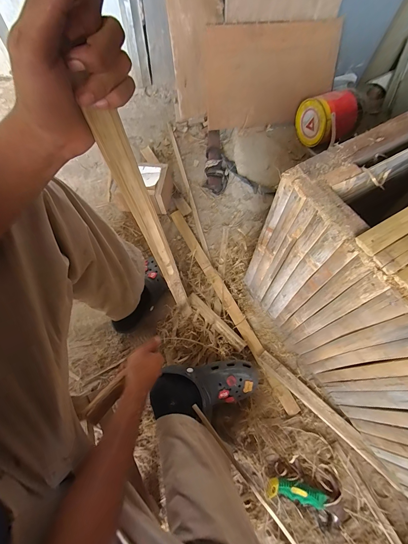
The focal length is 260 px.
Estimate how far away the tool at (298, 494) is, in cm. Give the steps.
Opposite edges: (267, 486), (330, 502)
True size across the view ≈ 14.1 cm
Size in pixels = √((330 - 267)² + (502 - 486)²) = 65 px
Depth = focal length · true size / size in pixels = 260 · 14.1 / 65 = 56.4 cm
